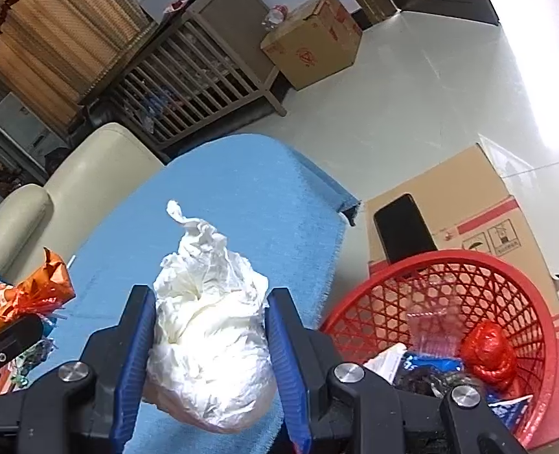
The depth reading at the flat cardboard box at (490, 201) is 53 cm.
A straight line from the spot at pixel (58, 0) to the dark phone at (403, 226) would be 349 cm long.
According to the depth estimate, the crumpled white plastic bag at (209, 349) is 11 cm from the camera.
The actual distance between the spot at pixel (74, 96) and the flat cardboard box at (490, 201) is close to 416 cm.
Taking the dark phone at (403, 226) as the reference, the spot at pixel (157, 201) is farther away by 28 cm.
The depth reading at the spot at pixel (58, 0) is 264 cm.
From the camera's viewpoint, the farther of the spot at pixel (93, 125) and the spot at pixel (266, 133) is the spot at pixel (93, 125).
